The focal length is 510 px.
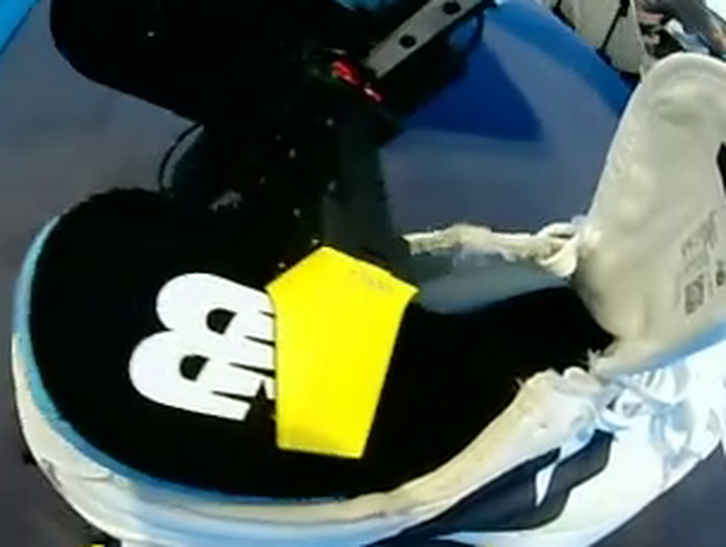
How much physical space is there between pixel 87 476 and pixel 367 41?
13.0 centimetres

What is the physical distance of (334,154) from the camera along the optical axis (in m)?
0.116

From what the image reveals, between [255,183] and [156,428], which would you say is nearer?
[156,428]

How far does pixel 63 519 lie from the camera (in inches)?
6.11

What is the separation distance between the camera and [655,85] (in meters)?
0.109

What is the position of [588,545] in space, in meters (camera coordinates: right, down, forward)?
(0.103, 0.112, 0.183)

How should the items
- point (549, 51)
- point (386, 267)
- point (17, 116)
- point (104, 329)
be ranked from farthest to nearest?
point (549, 51) → point (17, 116) → point (386, 267) → point (104, 329)

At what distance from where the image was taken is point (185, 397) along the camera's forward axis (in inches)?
3.43

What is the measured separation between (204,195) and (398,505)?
11.9 cm

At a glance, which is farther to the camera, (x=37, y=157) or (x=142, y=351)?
(x=37, y=157)

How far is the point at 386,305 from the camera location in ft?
0.334

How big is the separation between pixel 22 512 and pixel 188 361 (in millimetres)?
142

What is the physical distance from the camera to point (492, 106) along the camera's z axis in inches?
15.04

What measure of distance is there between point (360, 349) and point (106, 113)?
1.007 feet

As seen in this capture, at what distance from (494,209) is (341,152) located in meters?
0.205

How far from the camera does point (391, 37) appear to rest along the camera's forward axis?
4.78 inches

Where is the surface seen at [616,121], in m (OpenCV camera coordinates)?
(0.238, -0.150, 0.420)

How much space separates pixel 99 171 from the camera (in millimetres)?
276

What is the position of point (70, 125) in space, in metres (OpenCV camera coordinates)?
(-0.198, -0.112, 0.304)

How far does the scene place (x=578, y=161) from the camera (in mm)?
357

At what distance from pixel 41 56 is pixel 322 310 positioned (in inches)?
17.58

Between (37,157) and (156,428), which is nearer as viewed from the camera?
(156,428)

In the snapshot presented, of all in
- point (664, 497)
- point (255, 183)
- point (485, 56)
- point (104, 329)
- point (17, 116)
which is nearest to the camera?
point (104, 329)
